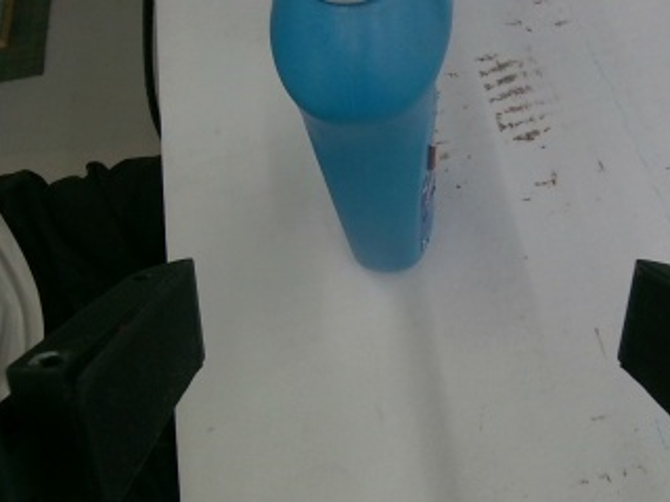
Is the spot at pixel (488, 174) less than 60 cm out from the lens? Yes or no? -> Yes.
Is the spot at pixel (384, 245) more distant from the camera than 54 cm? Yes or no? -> No.
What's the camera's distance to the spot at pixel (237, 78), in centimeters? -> Estimated at 33.0 cm.
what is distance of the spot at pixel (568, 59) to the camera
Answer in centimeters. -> The camera is 29.3 cm from the spot at pixel (568, 59).
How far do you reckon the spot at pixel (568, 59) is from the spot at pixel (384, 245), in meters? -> Close to 0.195 m.
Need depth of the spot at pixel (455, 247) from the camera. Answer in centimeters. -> About 26.5 cm from the camera.
